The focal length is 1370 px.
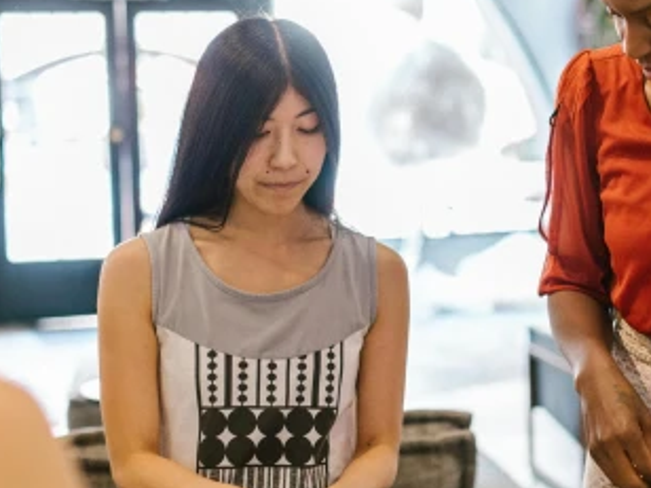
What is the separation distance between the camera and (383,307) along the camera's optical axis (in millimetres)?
2052

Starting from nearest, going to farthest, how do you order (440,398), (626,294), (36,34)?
(626,294) < (440,398) < (36,34)

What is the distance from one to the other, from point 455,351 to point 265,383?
6777 mm

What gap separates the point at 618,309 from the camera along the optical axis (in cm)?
196

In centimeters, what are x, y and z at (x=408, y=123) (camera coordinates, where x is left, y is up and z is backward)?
(-38, 54, -611)

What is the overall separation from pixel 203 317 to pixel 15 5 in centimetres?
803

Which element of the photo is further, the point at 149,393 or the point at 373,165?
the point at 373,165

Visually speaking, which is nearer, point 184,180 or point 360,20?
point 184,180

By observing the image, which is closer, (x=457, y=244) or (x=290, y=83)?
(x=290, y=83)

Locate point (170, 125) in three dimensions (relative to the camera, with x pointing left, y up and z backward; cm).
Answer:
(112, 86, -996)

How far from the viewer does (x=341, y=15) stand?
9.76 meters

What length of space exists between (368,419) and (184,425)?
270 millimetres

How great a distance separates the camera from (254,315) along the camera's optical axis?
198cm

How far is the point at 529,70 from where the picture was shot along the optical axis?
9.78m

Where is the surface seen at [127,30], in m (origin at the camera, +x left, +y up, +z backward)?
(1.39, 1.51, -9.74)

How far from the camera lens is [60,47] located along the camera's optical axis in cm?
972

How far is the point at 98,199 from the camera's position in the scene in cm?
993

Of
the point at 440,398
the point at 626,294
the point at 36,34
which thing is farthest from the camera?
the point at 36,34

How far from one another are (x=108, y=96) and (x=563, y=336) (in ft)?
26.9

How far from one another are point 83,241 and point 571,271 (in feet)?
26.9

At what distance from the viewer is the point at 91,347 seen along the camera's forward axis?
8326mm

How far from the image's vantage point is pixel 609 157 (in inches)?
77.3

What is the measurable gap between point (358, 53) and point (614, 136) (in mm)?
7954
